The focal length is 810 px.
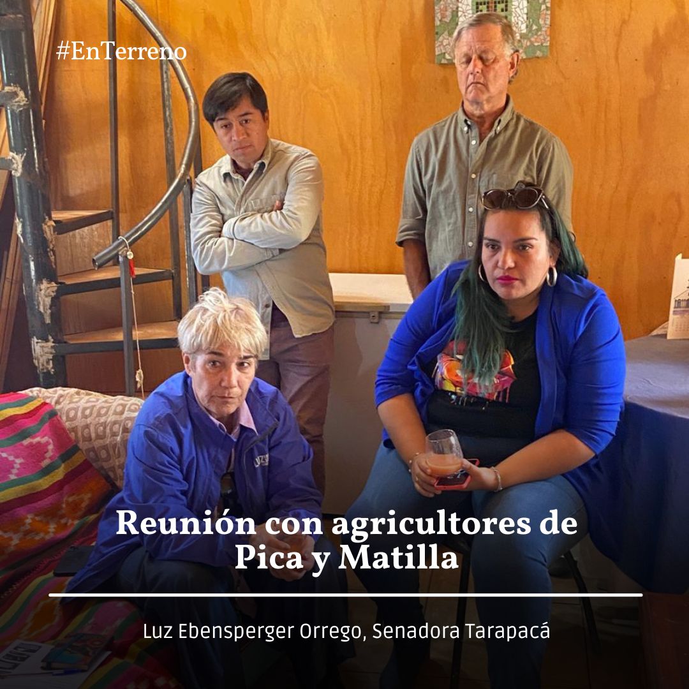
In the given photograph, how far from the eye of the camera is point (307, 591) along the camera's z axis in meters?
1.44

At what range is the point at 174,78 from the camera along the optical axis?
7.73 ft

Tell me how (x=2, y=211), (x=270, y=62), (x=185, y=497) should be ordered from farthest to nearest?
(x=270, y=62) → (x=2, y=211) → (x=185, y=497)

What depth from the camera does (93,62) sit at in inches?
89.7

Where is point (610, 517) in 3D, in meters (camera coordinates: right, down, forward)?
(0.54, 0.35, 1.64)

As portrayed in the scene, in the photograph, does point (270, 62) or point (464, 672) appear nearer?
point (464, 672)

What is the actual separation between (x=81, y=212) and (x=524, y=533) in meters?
1.44

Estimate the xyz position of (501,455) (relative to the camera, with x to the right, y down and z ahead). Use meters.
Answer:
(0.30, 0.22, 1.57)

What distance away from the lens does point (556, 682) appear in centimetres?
151

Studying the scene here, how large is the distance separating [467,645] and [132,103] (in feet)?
5.62

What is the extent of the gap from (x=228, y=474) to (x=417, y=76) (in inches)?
56.4

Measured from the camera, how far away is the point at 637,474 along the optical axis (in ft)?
5.31

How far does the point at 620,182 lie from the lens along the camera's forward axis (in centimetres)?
238

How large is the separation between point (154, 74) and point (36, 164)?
1.60 ft

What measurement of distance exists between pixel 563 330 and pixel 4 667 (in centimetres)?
109

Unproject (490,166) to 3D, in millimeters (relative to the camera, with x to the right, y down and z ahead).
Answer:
(335, -410, 1864)

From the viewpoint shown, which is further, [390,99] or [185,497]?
[390,99]

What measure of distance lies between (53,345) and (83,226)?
0.33 m

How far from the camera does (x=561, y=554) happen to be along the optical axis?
1.51m

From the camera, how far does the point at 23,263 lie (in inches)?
81.5

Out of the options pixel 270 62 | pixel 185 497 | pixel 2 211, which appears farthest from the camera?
pixel 270 62

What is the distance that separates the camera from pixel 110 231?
7.73 feet

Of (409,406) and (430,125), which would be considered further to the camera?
(430,125)
